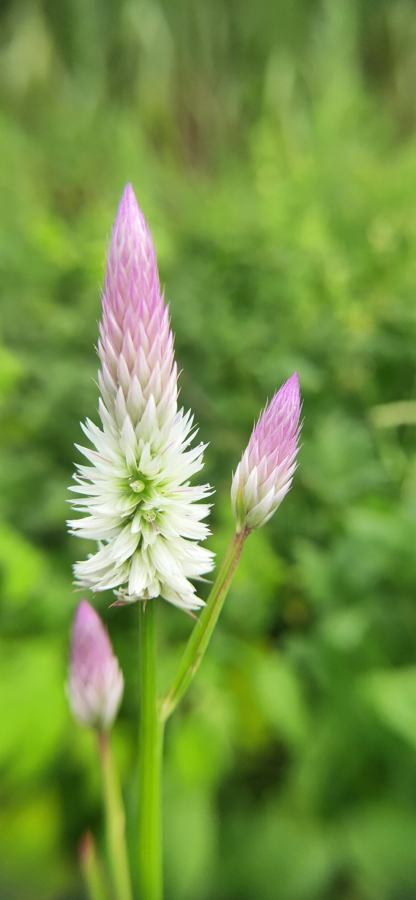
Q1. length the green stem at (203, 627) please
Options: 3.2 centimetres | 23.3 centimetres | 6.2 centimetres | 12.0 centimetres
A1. 3.2 centimetres

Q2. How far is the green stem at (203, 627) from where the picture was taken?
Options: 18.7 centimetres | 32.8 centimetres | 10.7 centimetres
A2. 10.7 centimetres

